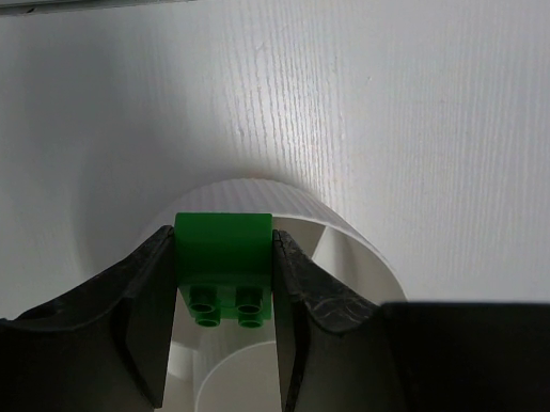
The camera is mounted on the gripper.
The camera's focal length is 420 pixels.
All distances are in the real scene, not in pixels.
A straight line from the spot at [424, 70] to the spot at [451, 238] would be 12 centimeters long.
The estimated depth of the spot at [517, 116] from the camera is 29 centimeters.
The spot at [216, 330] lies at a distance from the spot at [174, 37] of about 16 centimeters.
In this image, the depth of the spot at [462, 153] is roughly 29 centimeters.
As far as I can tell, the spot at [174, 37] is 23 centimeters from the camera.
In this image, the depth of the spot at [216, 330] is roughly 18 centimeters.
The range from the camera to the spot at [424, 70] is 27 centimeters.
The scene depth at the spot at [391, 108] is 27 centimeters.
